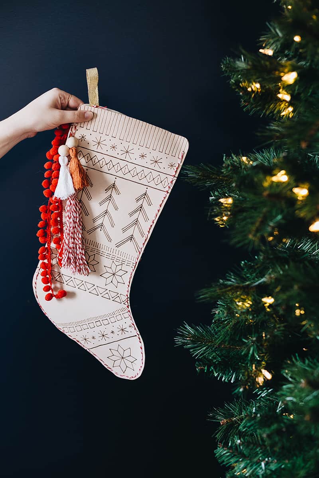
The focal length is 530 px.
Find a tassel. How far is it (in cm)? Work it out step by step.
Position in the image: (73, 239)
Edges: (72, 194), (75, 273)
Span in the image = sqrt((75 - 72)**2 + (273 - 194)**2) = 79 px
True span ~ 13.2 cm
Distance from the camera = focal length * true span / span in the image = 530 * 13.2 / 79 = 88.6 cm
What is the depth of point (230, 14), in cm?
93.9
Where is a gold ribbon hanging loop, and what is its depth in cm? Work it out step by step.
Position in the image: (93, 86)
Edges: (91, 67), (94, 105)
Span in the image = sqrt((94 - 91)**2 + (105 - 67)**2) = 38 px
True span ~ 6.2 cm
Distance from the camera = focal length * true span / span in the image = 530 * 6.2 / 38 = 86.5 cm
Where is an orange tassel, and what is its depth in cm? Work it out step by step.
Position in the image: (77, 171)
Edges: (71, 147), (81, 189)
Span in the image = sqrt((81 - 71)**2 + (189 - 147)**2) = 43 px
True span ~ 6.8 cm
Distance from the camera = focal length * true span / span in the image = 530 * 6.8 / 43 = 83.8 cm
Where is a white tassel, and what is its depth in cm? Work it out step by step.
Position in the image: (64, 181)
Edges: (64, 155), (64, 198)
Span in the image = 198 - 155 = 43 px
True span ~ 6.9 cm
Distance from the camera = focal length * true span / span in the image = 530 * 6.9 / 43 = 85.0 cm
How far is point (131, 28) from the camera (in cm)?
94.3
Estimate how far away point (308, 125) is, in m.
0.599
